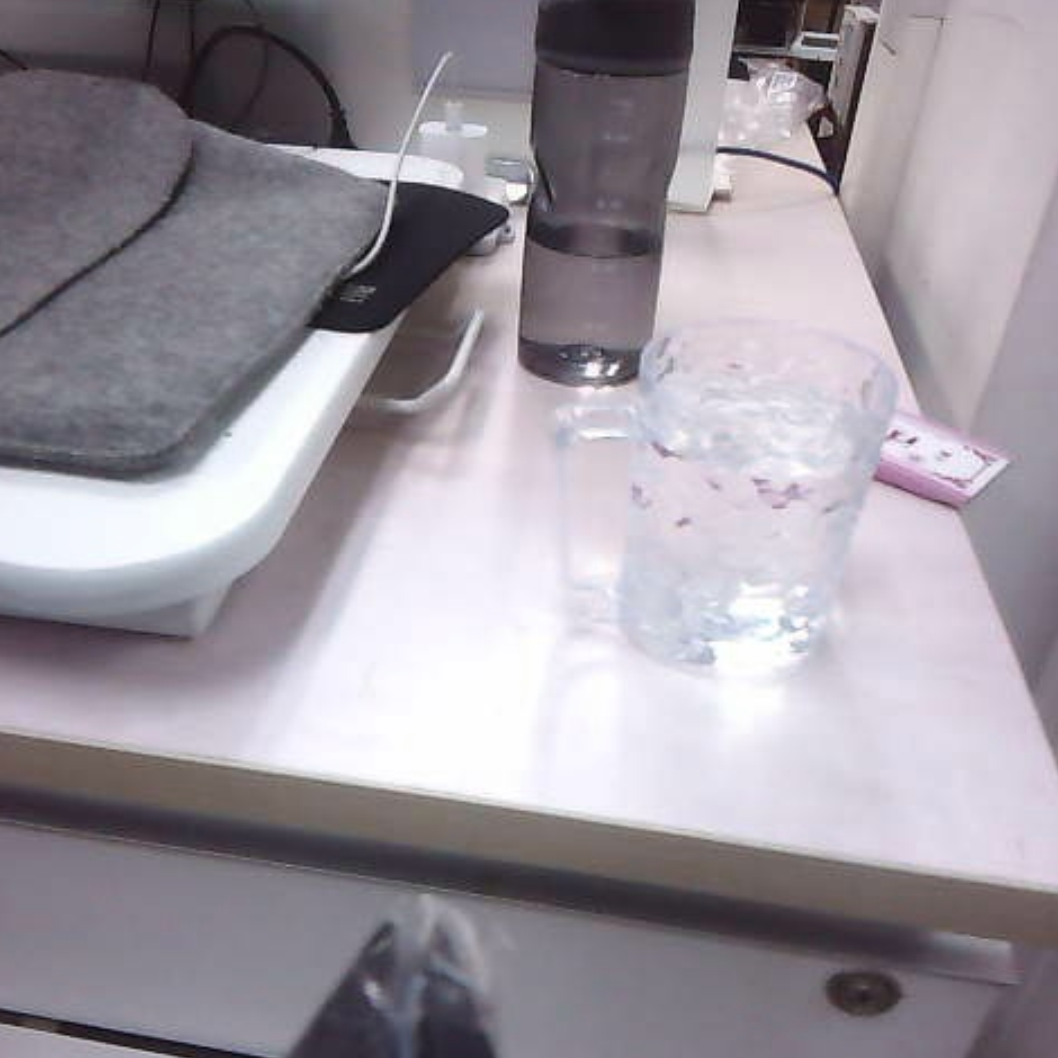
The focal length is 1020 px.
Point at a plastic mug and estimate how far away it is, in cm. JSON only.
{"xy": [746, 494], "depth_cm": 30.4}
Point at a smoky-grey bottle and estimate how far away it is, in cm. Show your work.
Location: (604, 190)
Edges: (535, 185), (667, 193)
Apparent size = sqrt((667 - 535)^2 + (193 - 185)^2) = 132 px
Real size ≈ 6.4 cm
Distance from the camera = focal length * real size / apparent size = 1020 * 6.4 / 132 = 49.5 cm
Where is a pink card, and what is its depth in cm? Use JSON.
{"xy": [944, 462], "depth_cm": 45.5}
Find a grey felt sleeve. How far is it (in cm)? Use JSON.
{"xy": [57, 266], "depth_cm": 42.5}
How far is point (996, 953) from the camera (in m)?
0.32
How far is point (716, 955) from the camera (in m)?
0.33
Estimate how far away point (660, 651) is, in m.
0.35
